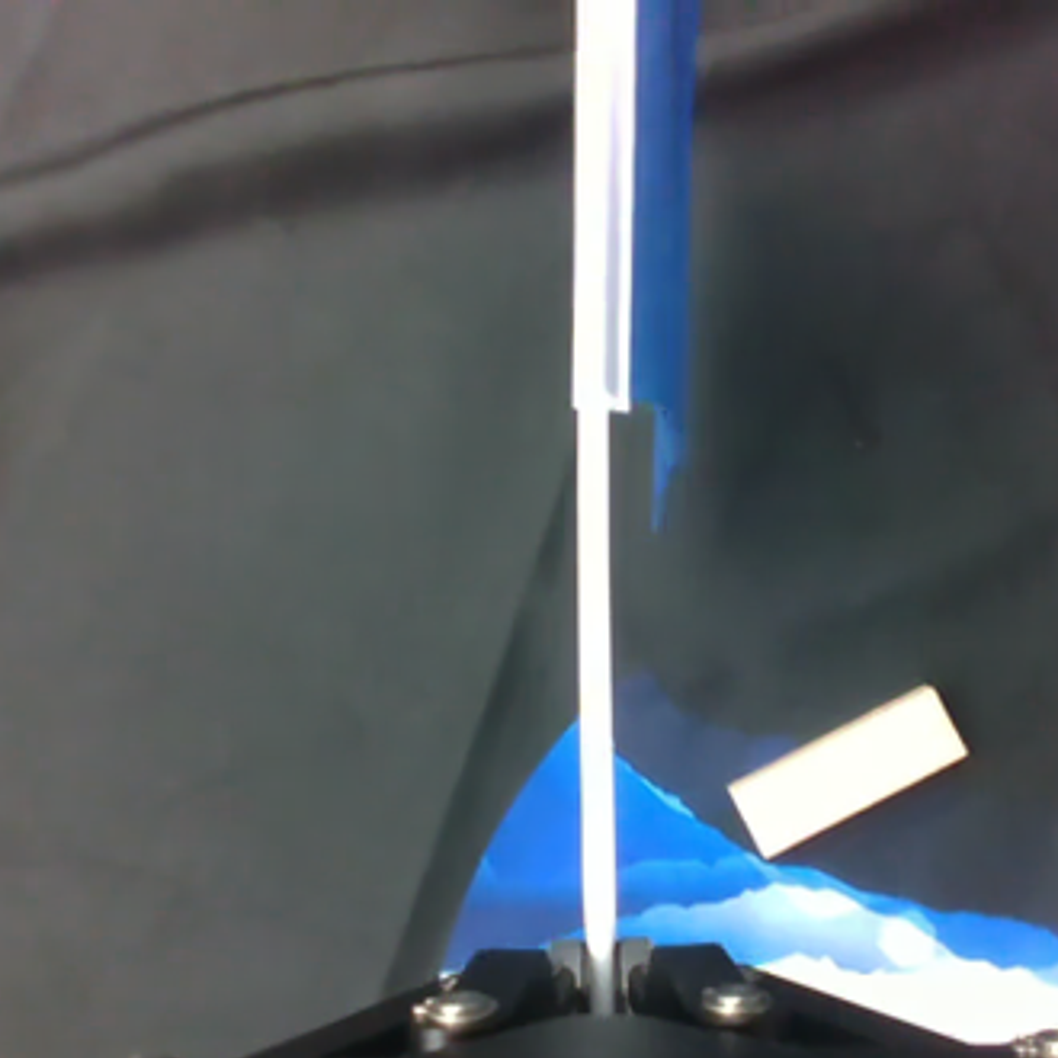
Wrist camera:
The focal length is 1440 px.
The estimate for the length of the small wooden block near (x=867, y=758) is 0.07 meters.
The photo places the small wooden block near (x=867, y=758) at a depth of 0.47 meters.
